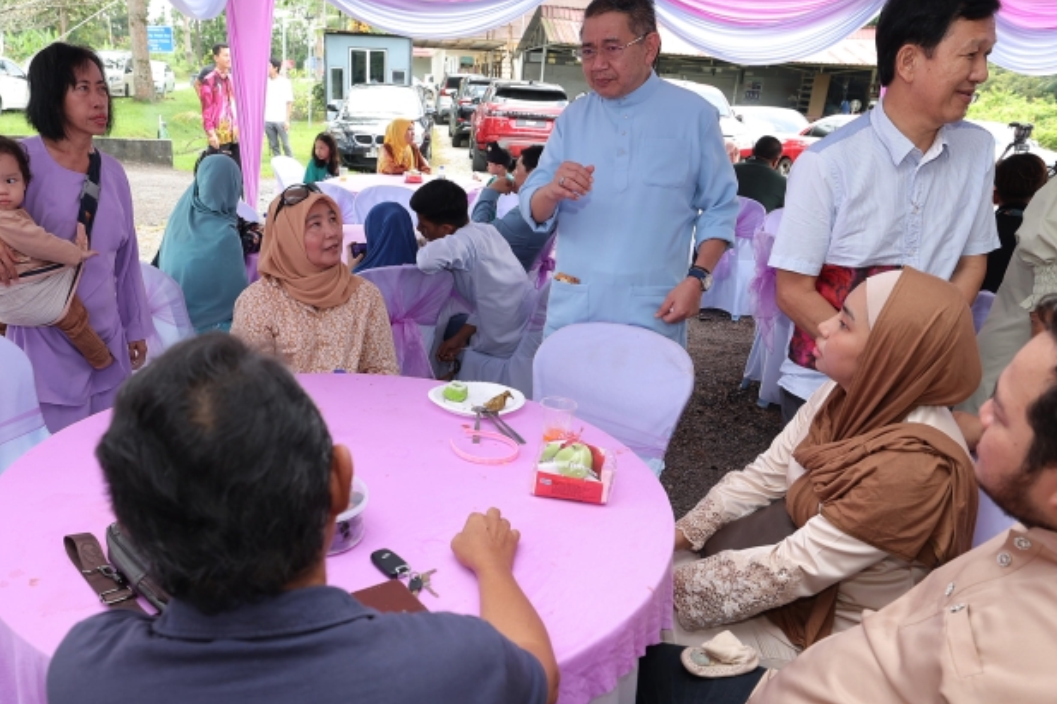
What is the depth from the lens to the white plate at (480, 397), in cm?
235.3
